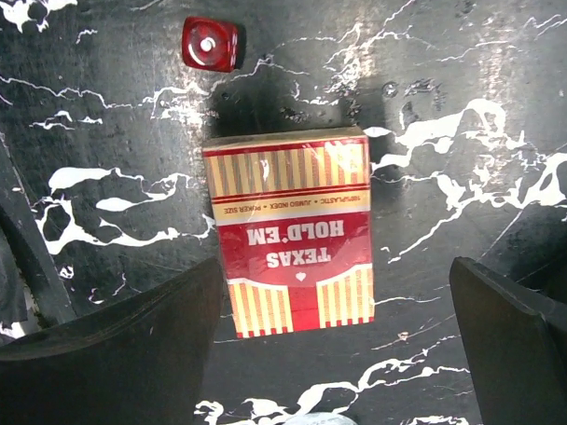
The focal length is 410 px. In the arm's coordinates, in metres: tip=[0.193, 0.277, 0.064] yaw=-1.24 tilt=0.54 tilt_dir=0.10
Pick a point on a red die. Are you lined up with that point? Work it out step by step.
Red die: pixel (209, 34)
Going straight down, the gripper lands at: (329, 235)
Error right in the picture ≈ -0.041 m
Error up in the picture ≈ 0.080 m
Picture right, in the arm's axes = (cos(yaw), sin(yaw)) = (cos(-1.24), sin(-1.24)) = (0.325, -0.946)
Picture up, in the arm's axes = (-sin(yaw), cos(yaw)) = (0.946, 0.325)
Move = error right × picture right + error up × picture up = -0.041 × (0.325, -0.946) + 0.080 × (0.946, 0.325) = (0.062, 0.065) m
Target = tip + move = (0.193, 0.277) + (0.062, 0.065) = (0.255, 0.342) m
Length of the move = √(0.062² + 0.065²) = 0.090 m
Lined up (within 0.02 m)? 0.090 ≥ 0.02, so no
